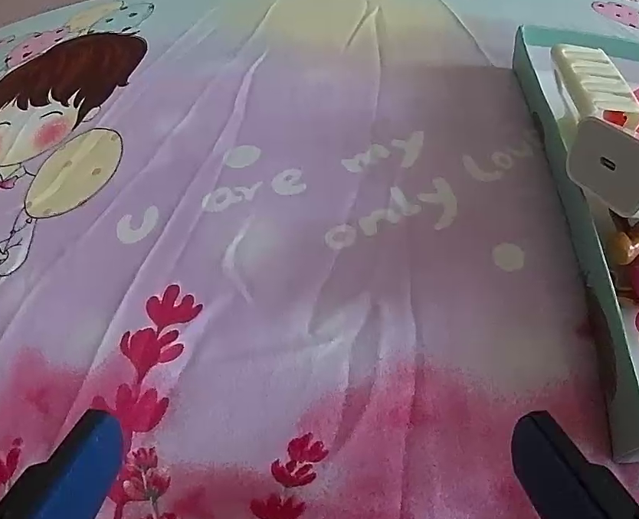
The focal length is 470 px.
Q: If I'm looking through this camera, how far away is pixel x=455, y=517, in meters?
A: 0.127 meters
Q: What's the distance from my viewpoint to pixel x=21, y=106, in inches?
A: 10.7 inches
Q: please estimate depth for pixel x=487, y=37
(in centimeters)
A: 27.1 centimeters
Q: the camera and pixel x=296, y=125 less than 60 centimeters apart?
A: Yes
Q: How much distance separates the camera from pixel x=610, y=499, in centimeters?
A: 6.6 centimeters
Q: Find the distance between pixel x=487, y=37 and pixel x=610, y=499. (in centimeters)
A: 28.5 centimeters
